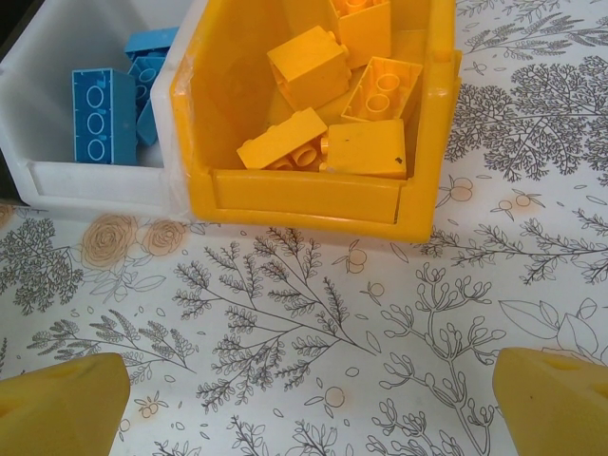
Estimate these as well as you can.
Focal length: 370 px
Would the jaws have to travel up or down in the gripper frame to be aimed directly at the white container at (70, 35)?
Up
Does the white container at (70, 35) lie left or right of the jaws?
Left
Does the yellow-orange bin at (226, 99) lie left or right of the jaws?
Left
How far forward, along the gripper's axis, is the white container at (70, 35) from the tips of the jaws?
19.7 centimetres
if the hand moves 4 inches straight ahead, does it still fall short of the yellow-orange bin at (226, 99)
Yes
